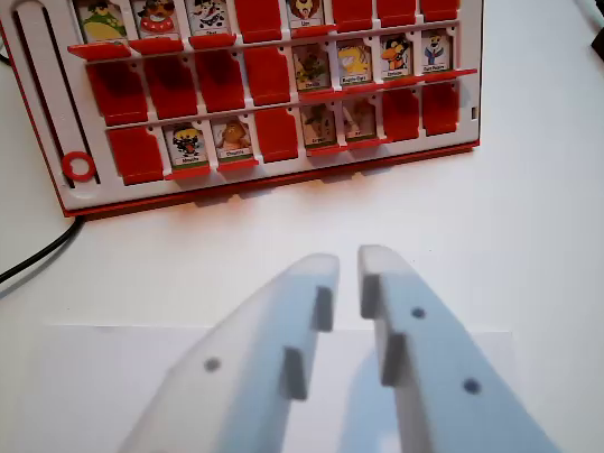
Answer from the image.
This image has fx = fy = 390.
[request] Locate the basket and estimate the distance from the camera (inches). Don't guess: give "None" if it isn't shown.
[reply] None
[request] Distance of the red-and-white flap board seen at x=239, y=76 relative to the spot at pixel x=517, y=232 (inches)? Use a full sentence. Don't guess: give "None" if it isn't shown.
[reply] A string stretched from the spot at pixel x=517, y=232 to the red-and-white flap board seen at x=239, y=76 would measure 8.8 inches.
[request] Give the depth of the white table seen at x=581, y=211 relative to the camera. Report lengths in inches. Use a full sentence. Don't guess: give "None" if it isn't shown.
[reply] From the look of it, the white table seen at x=581, y=211 is 11.2 inches from the camera.
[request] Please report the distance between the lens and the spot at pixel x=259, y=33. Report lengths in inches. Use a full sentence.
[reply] The camera is separated from the spot at pixel x=259, y=33 by 9.8 inches.
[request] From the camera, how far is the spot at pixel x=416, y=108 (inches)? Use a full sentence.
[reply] In this image, the depth of the spot at pixel x=416, y=108 is roughly 11.2 inches.
